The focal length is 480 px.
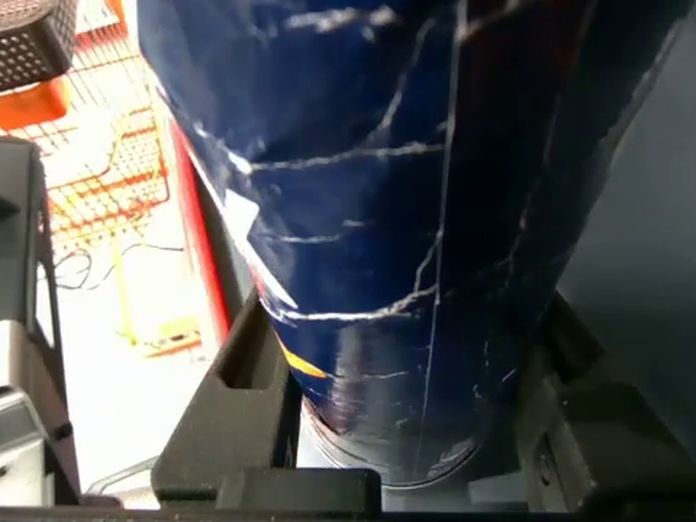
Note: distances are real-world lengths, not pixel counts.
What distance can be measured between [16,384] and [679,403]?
1.180 ft

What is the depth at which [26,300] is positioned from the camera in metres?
0.348

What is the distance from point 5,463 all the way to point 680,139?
0.426 meters

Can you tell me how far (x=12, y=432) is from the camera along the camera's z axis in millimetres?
313

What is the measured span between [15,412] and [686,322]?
375 millimetres

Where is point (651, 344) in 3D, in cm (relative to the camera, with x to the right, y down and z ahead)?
(11.9, 3.2, 18.1)

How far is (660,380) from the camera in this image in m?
0.173

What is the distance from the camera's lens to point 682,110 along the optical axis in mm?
236

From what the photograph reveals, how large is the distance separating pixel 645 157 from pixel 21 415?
0.392 meters

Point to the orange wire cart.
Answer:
[122,189]

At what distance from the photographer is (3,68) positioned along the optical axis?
20.96 inches

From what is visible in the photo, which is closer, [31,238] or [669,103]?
[669,103]

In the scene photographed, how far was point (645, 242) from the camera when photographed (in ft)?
0.665

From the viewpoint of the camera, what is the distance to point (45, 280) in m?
0.379

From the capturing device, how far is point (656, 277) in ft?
0.639

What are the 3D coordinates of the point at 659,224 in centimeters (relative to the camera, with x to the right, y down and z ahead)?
(13.8, -1.7, 20.5)

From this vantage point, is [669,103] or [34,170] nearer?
[669,103]
